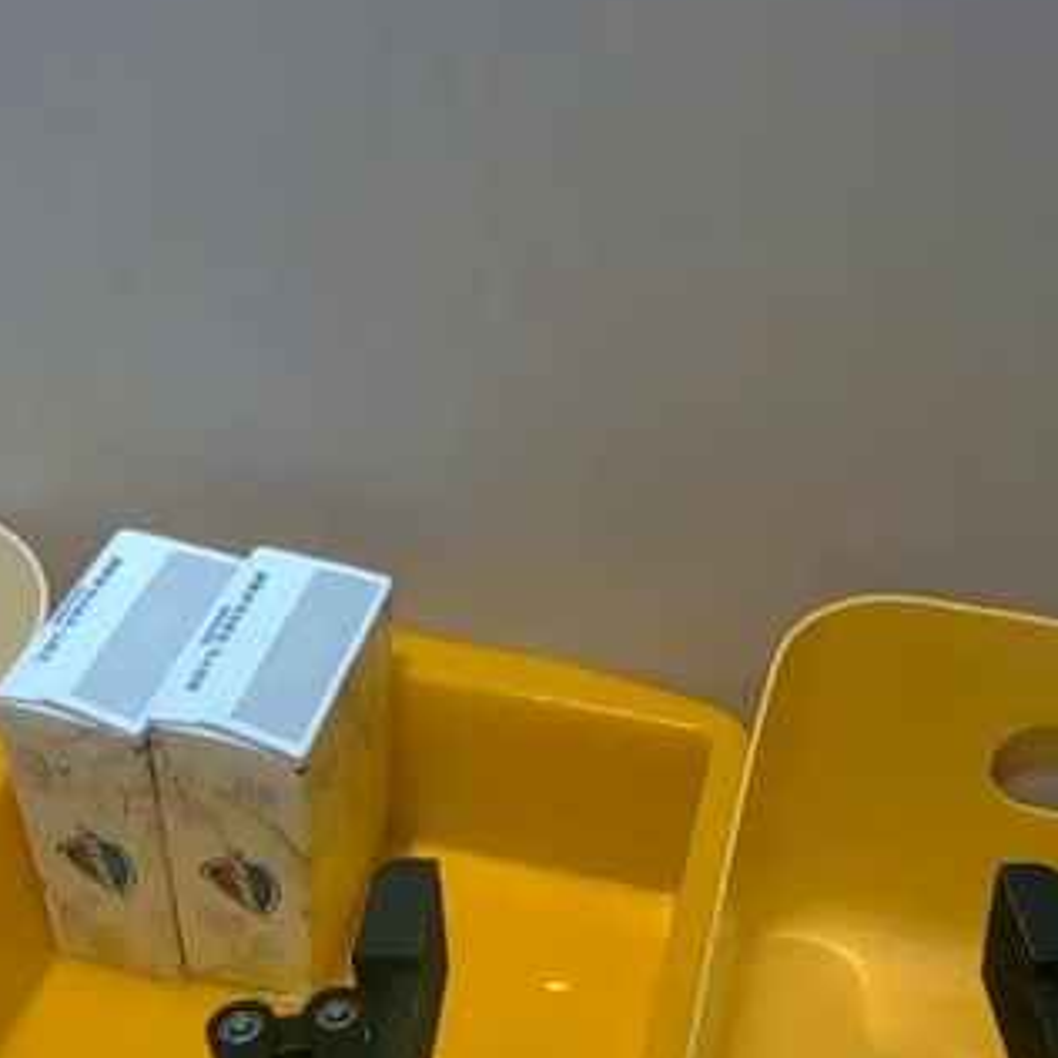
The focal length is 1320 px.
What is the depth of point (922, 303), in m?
0.26
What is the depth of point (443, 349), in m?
0.29
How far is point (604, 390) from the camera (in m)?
0.29
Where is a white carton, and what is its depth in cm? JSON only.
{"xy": [71, 701], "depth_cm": 27.8}
